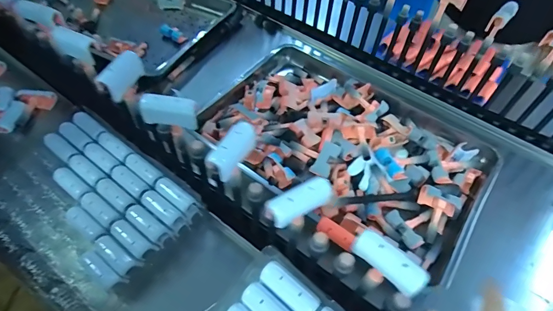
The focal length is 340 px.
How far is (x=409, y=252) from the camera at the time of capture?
2.049ft

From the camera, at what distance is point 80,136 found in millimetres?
657

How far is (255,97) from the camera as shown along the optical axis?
2.664 feet

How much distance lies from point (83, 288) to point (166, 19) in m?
0.790

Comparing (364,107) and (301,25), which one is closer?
(364,107)

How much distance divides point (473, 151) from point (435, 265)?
29.2 centimetres

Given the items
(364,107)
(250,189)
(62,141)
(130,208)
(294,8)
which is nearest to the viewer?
(250,189)

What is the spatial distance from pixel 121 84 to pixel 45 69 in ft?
0.686

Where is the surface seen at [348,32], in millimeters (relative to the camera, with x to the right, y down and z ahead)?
(193, -331, 928)

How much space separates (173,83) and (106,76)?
1.335ft

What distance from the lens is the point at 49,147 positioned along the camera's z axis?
63.8cm

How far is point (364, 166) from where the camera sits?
715mm

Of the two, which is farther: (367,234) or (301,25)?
(301,25)

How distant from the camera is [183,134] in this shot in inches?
20.43

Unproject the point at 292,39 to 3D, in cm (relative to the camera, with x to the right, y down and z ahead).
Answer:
(4.8, -34.8, 103.4)

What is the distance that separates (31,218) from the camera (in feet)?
1.952

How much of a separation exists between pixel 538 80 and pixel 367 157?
1.286 ft

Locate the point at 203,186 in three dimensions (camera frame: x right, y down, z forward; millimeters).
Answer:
(-132, 56, 624)

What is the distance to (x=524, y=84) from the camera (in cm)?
73.6

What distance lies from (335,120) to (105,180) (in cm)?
46.7

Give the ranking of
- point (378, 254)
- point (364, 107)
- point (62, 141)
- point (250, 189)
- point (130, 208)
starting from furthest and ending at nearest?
point (364, 107)
point (62, 141)
point (130, 208)
point (250, 189)
point (378, 254)

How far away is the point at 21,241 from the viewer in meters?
0.557

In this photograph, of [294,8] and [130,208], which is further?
[294,8]
